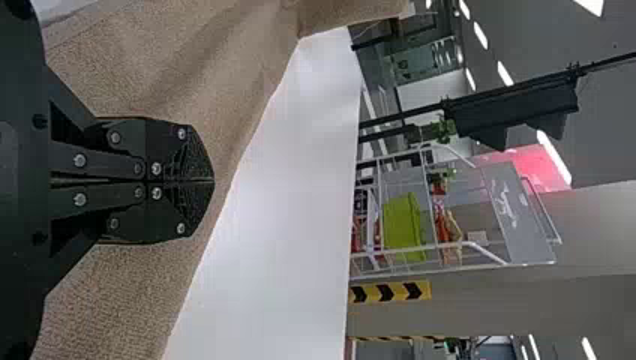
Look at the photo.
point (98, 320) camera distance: 6.7 in
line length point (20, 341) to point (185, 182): 3.6 in
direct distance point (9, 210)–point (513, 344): 458.9 in
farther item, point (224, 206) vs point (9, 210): Point (224, 206)
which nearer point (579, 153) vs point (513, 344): Point (579, 153)
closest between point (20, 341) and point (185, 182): Point (20, 341)
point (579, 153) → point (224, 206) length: 200.1 in
